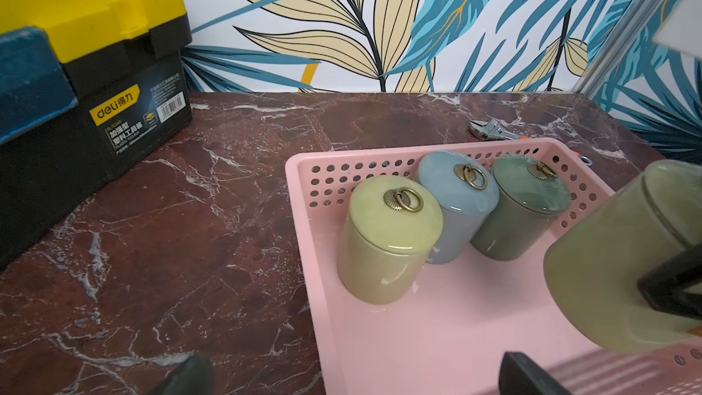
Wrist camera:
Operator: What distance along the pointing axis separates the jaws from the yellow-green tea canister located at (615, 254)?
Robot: 7.2 cm
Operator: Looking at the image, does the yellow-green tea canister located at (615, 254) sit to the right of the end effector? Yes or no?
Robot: Yes
